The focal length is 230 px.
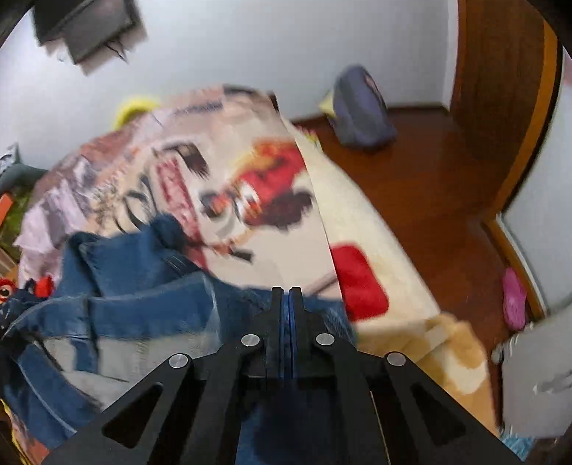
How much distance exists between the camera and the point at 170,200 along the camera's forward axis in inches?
12.66

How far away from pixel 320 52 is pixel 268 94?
2.484ft

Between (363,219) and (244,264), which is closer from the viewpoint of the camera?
(244,264)

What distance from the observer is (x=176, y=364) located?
0.192 feet

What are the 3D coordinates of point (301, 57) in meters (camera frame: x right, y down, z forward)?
(0.089, -0.961, 0.972)

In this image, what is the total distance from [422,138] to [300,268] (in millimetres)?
1413

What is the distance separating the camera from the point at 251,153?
35.6cm

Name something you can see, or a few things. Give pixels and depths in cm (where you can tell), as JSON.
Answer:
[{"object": "wooden floor", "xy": [436, 197], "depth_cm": 88.4}, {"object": "grey backpack", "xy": [362, 109], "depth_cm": 102.8}, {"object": "pink slipper", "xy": [513, 297]}]

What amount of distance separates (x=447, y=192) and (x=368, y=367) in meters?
1.15

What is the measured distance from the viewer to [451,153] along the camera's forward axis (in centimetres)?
106.6

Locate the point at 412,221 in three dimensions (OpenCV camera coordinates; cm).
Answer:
(52.0, -4.7, 83.3)

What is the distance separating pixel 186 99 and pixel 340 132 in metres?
0.89

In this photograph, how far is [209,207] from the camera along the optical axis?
0.32m

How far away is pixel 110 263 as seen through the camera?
0.19m

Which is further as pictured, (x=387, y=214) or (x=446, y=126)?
(x=446, y=126)

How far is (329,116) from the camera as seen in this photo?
1.14m

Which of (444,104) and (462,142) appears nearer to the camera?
(462,142)

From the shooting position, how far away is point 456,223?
31.07 inches
